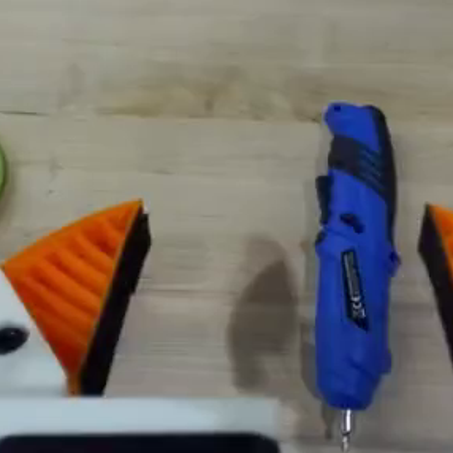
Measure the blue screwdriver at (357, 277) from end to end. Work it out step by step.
True size ≈ 19.9 cm
Opposite edges: (357, 106), (357, 411)
Size in the image = 411 − 106 = 305 px
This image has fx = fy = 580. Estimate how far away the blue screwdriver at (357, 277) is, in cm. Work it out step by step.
Depth = focal length × true size ÷ size in the image = 580 × 19.9 ÷ 305 = 37.8 cm
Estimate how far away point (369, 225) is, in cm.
38.0
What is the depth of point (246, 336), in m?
0.40
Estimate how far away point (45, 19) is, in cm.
48.4
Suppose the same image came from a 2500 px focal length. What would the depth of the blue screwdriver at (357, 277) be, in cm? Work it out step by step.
Depth = focal length × true size ÷ size in the image = 2500 × 19.9 ÷ 305 = 163.1 cm
